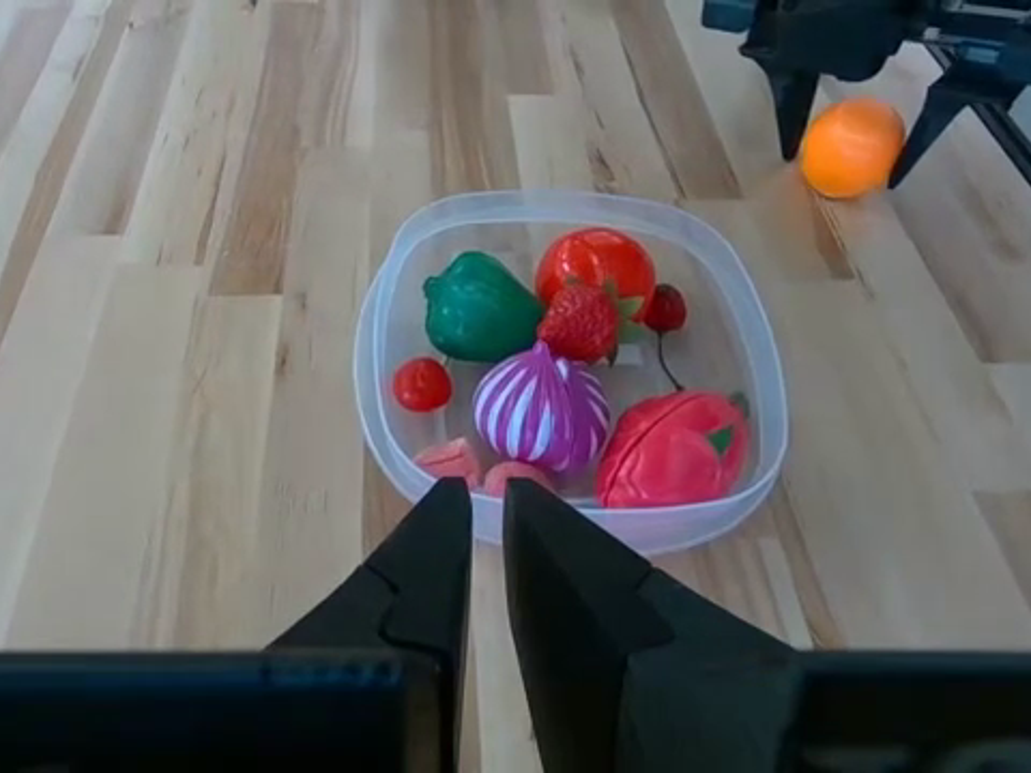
(1) If a report wrongly lists one of the red tomato at pixel (x=422, y=387) or the purple onion at pixel (x=542, y=411) as the smaller, which one does it list?
(1) the red tomato
(2) the purple onion
Solution: (2)
(2) Is it false that the red tomato at pixel (x=422, y=387) is smaller than the purple onion at pixel (x=542, y=411) in real life?
(1) no
(2) yes
Solution: (1)
